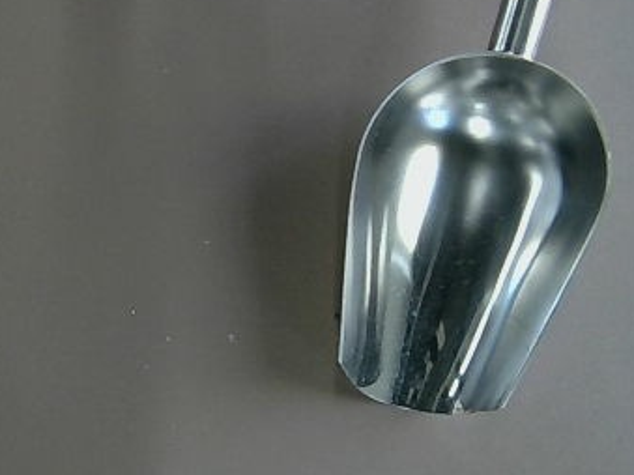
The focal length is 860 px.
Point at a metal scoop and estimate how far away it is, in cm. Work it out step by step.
Pixel: (481, 171)
Opposite edges: (409, 79), (606, 158)
Apparent size = sqrt((606 - 409)**2 + (158 - 79)**2) = 212 px
Physical size ~ 8.0 cm
Distance = focal length * physical size / apparent size = 860 * 8.0 / 212 = 32.5 cm
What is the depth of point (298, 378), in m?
0.365
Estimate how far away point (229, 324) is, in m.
0.368
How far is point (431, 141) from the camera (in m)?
0.346
